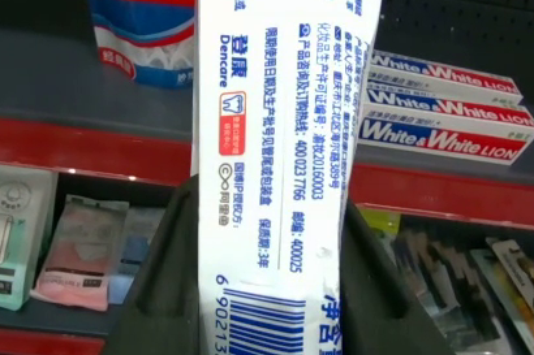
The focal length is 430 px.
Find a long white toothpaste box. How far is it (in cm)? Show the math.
Location: (421, 121)
Edge pixels: (445, 154), (455, 99)
Apparent size = √((455 − 445)² + (154 − 99)²) = 56 px
Real size ≈ 4.9 cm
Depth = focal length × real size / apparent size = 430 × 4.9 / 56 = 37.6 cm
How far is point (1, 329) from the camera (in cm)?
66.2
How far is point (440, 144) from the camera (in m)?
0.38
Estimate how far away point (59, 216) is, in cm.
79.1
